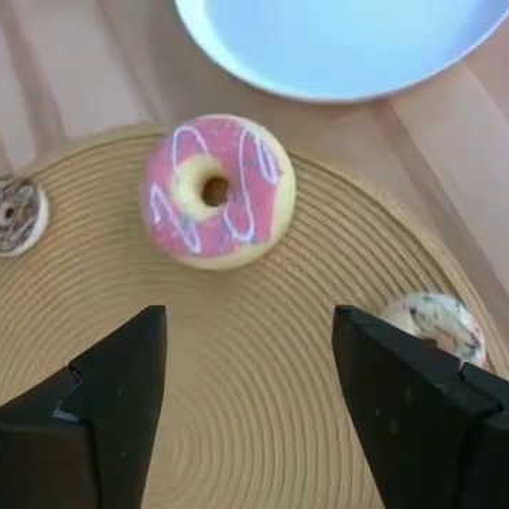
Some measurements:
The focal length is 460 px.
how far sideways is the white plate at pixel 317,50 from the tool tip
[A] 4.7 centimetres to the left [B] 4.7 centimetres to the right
B

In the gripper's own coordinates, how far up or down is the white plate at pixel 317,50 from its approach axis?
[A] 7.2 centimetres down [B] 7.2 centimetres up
B

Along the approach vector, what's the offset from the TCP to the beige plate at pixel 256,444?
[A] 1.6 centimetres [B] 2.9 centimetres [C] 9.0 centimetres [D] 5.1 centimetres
C

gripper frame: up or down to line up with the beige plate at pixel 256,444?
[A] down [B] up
A

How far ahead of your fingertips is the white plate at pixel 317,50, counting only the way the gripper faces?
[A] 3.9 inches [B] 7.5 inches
B

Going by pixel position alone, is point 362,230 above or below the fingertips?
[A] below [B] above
B

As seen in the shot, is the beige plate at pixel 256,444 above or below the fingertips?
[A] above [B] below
B

